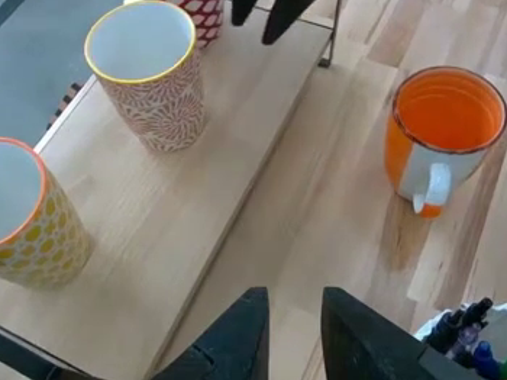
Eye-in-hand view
Q: Which way, right or left, should a helper shove the yellow-rimmed cup at column 141, row 44, as seen by the camera, so the gap between it and the gripper shrinks?
A: right
Q: To bring the orange-rimmed cup at column 449, row 116 horizontally closer to the yellow-rimmed cup at column 141, row 44, is moving it leftward in the image the wrong way?
A: no
Q: With 12 o'clock as straight ahead, which is closer to the direction of the orange-rimmed cup at column 449, row 116 for a viewer in front of the camera looking back at it: 3 o'clock or 9 o'clock?
A: 9 o'clock
